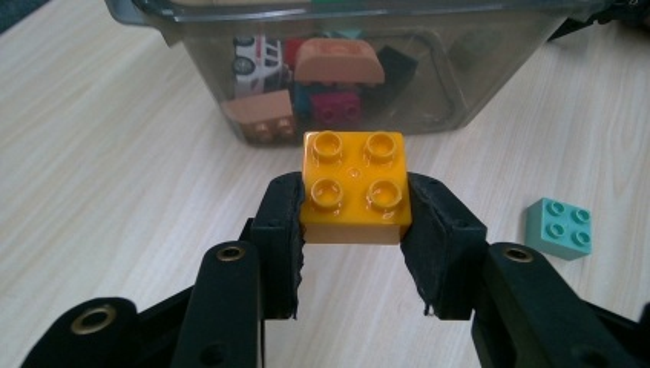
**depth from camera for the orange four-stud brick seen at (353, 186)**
0.100 meters

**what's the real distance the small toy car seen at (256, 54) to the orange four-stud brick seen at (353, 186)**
0.101 meters

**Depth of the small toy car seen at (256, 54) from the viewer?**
0.164 meters

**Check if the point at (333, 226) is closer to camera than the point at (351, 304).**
Yes

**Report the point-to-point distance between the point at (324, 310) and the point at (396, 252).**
0.062 meters

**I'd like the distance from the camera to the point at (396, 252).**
0.227 meters

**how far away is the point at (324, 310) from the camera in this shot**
0.209 meters

